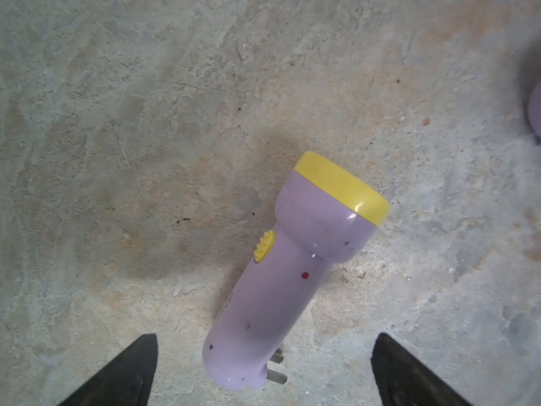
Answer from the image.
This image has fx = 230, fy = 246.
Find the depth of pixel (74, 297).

Maybe 150 mm.

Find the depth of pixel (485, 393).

Maybe 146 mm.

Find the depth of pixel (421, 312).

Maybe 141 mm.

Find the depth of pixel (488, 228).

Maybe 132 mm.

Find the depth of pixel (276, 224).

Maybe 109 mm.

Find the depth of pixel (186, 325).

Maybe 149 mm.

